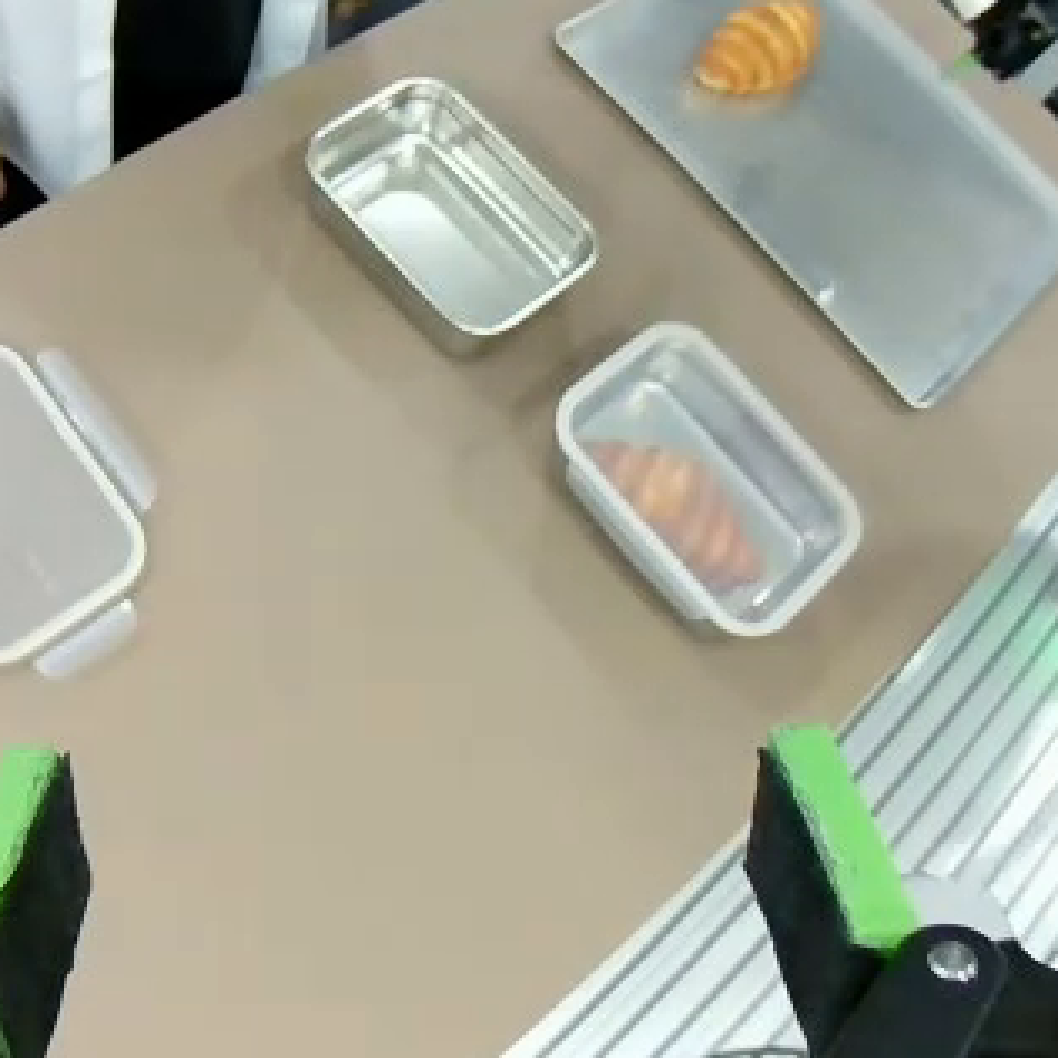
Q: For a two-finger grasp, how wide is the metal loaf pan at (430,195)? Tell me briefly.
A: Width-wise, the metal loaf pan at (430,195) comes in at 18.4cm.
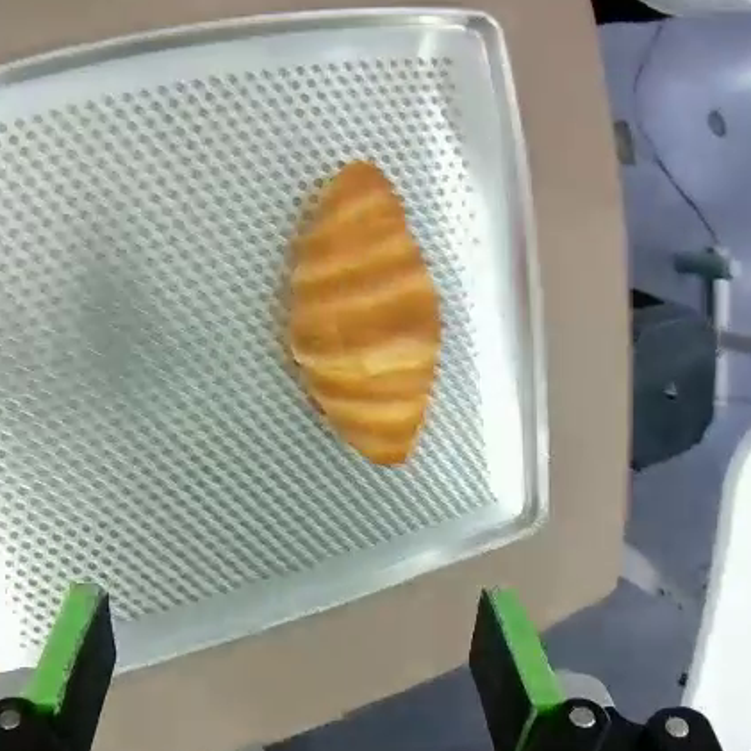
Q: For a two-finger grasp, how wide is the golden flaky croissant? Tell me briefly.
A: Width-wise, the golden flaky croissant comes in at 6.6cm.
